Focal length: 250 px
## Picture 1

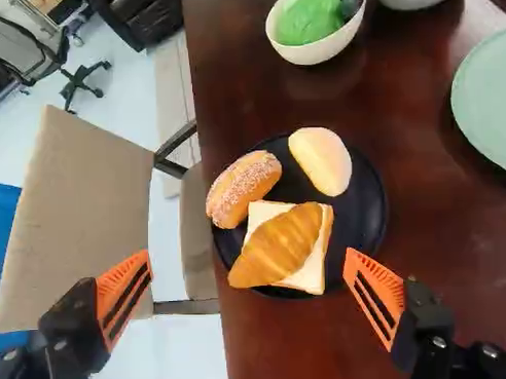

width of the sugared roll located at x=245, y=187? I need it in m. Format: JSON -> {"result_m": 0.066}
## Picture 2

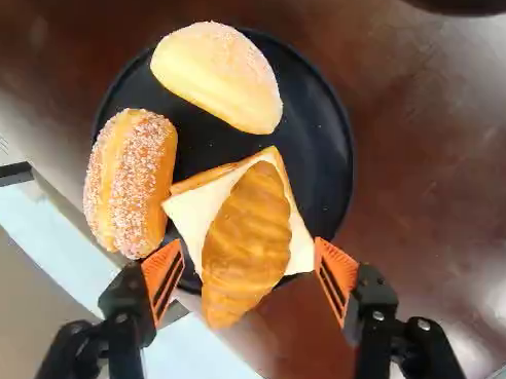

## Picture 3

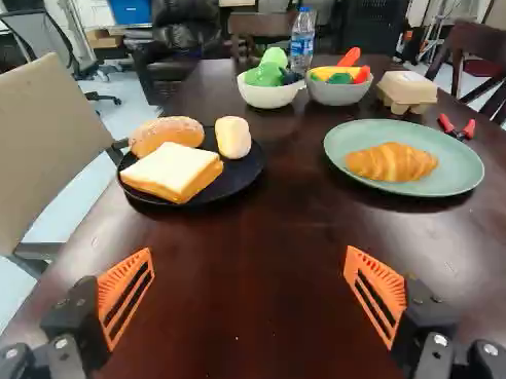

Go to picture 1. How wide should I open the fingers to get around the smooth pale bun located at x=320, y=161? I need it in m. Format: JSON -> {"result_m": 0.060}
